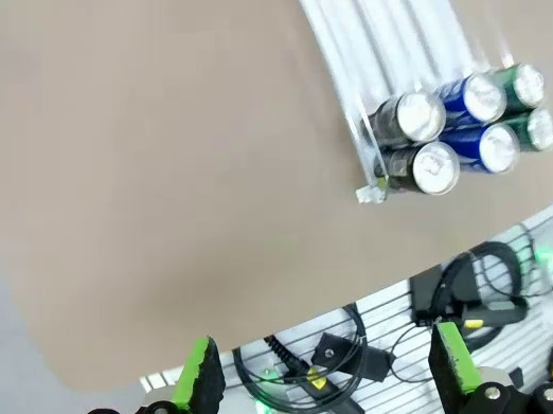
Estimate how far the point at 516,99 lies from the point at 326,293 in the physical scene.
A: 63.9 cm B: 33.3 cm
B: 33.3 cm
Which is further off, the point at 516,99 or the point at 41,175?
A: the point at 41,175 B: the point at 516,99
A: the point at 41,175
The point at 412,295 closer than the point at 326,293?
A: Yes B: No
B: No
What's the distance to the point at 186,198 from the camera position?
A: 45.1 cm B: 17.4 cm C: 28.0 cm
A: 45.1 cm
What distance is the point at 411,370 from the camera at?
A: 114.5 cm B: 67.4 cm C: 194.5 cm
B: 67.4 cm
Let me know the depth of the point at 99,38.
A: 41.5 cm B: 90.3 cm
A: 41.5 cm
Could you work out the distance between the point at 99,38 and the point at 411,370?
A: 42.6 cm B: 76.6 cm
B: 76.6 cm
